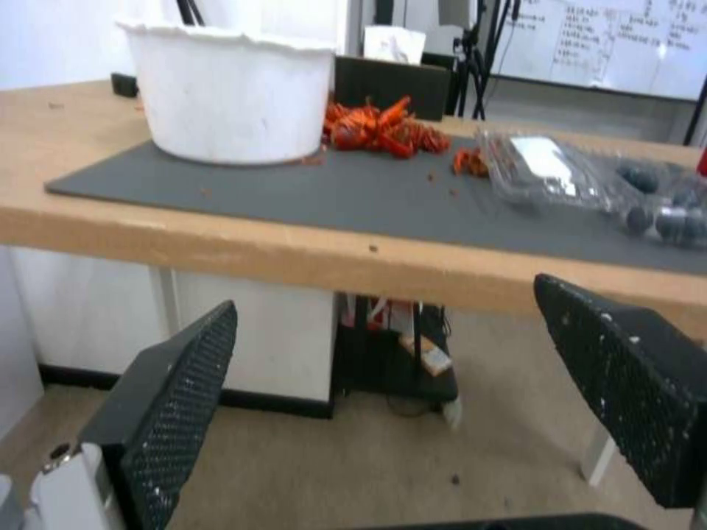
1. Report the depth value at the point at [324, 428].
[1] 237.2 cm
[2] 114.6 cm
[2] 114.6 cm
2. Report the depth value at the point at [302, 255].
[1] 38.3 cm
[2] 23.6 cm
[2] 23.6 cm
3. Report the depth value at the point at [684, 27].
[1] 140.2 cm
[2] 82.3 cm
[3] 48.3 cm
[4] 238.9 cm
[4] 238.9 cm
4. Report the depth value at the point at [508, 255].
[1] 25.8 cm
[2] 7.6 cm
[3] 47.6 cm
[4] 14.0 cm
[1] 25.8 cm
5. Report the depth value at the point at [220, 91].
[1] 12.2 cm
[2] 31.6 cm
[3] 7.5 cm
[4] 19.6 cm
[2] 31.6 cm
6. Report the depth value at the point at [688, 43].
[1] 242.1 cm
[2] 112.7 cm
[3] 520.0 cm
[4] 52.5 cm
[1] 242.1 cm
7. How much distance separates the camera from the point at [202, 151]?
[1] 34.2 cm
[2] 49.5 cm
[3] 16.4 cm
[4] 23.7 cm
[1] 34.2 cm
